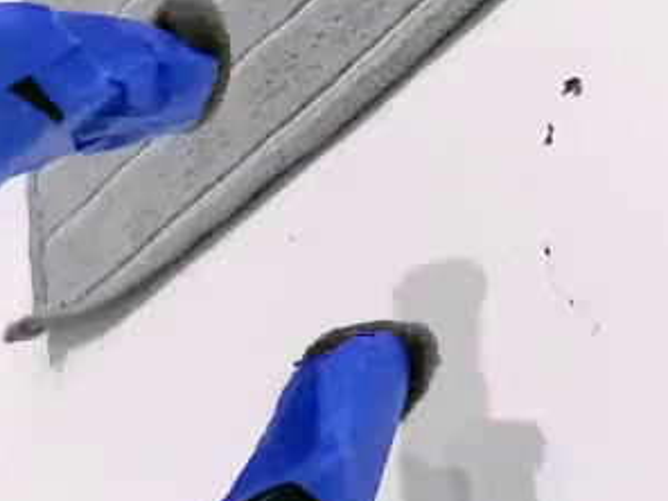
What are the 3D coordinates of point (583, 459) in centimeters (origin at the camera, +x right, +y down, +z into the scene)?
(3.3, 2.8, 13.3)

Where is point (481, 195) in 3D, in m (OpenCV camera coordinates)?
(0.023, -0.009, 0.159)

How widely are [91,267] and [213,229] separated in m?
0.036

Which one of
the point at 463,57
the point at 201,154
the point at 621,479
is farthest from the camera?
the point at 201,154

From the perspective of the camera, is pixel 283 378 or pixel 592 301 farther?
pixel 283 378

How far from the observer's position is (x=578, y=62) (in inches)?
6.06

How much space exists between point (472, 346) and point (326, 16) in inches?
3.09

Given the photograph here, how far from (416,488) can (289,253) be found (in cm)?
5.3

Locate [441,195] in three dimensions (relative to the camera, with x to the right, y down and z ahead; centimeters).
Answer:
(1.7, -0.9, 16.5)

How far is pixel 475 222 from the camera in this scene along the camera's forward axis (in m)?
0.159

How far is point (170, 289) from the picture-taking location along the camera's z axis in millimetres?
206

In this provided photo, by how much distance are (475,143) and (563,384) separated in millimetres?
45

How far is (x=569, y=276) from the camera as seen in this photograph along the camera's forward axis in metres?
0.143

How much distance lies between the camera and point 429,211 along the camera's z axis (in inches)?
6.53

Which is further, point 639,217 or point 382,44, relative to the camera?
point 382,44

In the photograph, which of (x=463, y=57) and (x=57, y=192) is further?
(x=57, y=192)

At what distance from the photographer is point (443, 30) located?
0.573 feet

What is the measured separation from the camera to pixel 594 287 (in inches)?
5.51

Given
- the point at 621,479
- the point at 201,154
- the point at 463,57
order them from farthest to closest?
the point at 201,154 → the point at 463,57 → the point at 621,479

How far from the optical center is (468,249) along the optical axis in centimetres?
15.8

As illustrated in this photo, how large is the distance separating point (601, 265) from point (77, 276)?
127mm

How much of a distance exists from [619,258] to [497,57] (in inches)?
1.77

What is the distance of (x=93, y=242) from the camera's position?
22.8 centimetres
